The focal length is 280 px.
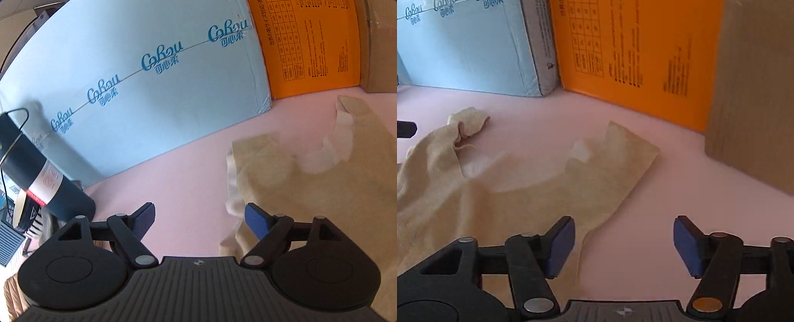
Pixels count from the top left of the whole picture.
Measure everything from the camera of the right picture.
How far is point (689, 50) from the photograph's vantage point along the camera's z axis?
8.68 inches

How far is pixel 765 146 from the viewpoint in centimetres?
18.8

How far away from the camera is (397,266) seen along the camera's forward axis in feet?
0.586

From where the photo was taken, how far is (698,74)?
0.751ft

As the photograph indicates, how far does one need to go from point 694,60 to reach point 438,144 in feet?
0.882

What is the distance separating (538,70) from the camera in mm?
325

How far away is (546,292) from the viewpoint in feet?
0.208

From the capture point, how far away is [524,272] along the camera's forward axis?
7.2 cm

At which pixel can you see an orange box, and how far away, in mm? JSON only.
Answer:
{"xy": [631, 12], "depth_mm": 233}

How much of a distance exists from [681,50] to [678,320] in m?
0.225

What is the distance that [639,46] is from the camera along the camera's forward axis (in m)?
0.250

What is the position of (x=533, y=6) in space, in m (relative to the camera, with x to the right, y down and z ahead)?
(-0.071, -0.167, 0.275)

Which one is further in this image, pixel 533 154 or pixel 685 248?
pixel 533 154

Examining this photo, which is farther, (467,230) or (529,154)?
(529,154)

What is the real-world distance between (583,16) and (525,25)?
0.065 metres

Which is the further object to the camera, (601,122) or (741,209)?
(601,122)

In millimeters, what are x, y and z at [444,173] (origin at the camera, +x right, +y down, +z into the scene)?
(-154, 13, 260)

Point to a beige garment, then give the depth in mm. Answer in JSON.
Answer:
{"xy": [438, 197], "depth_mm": 236}

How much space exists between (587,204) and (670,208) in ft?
0.211
